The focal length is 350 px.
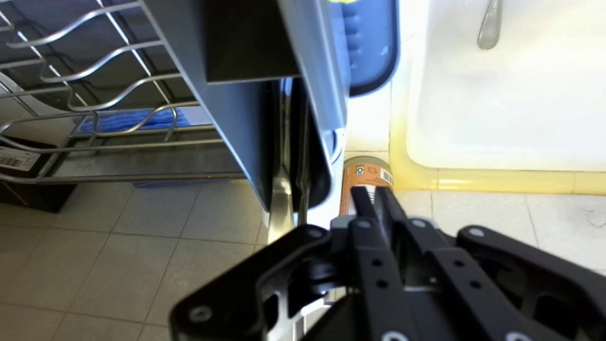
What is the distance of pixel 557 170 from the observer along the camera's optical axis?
0.417 m

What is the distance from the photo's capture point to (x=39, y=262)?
1.555 feet

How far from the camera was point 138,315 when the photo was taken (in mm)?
407

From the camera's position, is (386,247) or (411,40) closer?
(386,247)

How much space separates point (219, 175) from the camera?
287 mm

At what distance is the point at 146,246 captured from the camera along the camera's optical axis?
462 mm

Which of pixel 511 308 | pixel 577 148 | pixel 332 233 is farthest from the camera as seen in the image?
pixel 577 148

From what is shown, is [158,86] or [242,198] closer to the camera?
[158,86]

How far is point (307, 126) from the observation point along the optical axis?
212 mm

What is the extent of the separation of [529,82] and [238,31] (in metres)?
0.439

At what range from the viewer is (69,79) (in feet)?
1.047

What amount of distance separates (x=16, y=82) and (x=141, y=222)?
0.222m

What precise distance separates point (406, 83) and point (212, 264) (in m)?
0.307

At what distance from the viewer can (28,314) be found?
429 millimetres

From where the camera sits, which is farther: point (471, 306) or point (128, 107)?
point (128, 107)

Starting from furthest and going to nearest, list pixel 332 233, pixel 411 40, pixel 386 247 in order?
pixel 411 40 → pixel 332 233 → pixel 386 247

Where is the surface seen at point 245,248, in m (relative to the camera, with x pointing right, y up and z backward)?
(-0.076, -0.097, -0.438)

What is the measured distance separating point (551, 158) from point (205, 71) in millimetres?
418

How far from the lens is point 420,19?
0.933ft

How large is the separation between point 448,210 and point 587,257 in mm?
146

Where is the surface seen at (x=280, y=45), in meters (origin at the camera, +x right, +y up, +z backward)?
(-0.011, 0.056, -0.154)

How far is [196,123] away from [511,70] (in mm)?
410

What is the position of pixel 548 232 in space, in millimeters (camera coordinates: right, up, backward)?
(278, -69, -397)
